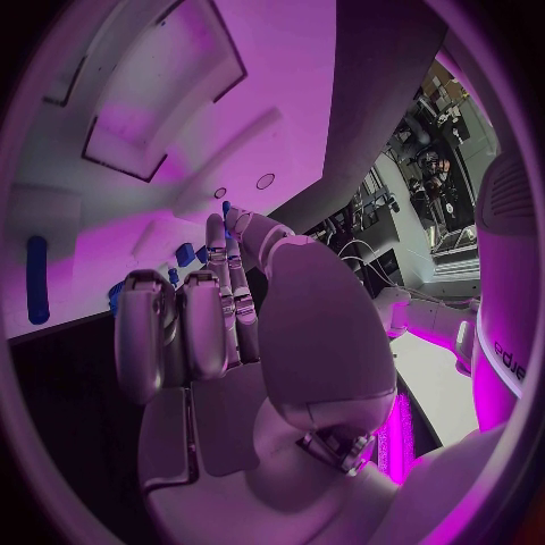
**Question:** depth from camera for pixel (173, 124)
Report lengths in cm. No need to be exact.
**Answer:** Maybe 5 cm.

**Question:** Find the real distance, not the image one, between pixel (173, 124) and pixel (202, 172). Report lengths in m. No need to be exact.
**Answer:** About 0.05 m, straight-line.

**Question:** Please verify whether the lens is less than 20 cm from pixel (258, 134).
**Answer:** yep

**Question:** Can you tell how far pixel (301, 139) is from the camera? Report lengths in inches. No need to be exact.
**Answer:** I'd say 5 in.

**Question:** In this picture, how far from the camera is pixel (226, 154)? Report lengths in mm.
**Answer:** About 100 mm.

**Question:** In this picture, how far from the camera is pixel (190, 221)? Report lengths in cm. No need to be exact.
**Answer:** It's 15 cm away.

